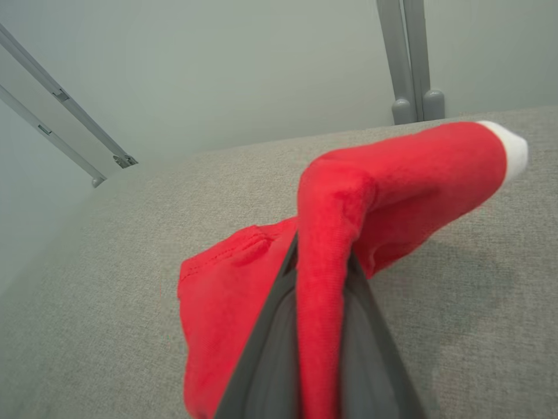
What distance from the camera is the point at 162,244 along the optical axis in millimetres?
340

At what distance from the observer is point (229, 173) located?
1.283 ft

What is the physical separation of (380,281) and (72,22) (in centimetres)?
82.6

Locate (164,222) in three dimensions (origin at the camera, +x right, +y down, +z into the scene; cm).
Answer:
(-14.1, 1.5, 37.1)

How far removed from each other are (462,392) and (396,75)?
546 millimetres

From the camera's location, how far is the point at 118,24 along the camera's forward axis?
61.6 centimetres

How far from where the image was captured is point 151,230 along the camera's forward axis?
0.369 meters

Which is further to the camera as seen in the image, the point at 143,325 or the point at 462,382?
the point at 143,325

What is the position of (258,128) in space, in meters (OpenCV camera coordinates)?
(-0.049, -0.206, 0.733)

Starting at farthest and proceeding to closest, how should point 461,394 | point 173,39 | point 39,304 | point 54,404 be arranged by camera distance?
point 173,39 → point 39,304 → point 54,404 → point 461,394

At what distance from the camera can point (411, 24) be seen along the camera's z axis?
462 mm

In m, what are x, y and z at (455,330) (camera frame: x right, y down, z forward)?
(0.104, 0.071, 0.156)

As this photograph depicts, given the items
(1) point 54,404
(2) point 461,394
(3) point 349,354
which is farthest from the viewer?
(1) point 54,404

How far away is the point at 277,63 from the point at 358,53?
0.165 metres

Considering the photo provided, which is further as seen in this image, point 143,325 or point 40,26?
point 40,26

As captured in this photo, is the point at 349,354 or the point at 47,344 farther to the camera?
the point at 47,344

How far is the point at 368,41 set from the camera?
19.66 inches

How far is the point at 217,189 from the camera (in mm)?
371

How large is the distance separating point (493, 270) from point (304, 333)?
165 mm

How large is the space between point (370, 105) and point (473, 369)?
0.556 m

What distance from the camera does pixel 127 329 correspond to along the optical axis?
27.7cm

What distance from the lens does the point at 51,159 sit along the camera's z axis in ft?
2.777

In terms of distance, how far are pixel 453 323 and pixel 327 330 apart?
0.138 metres
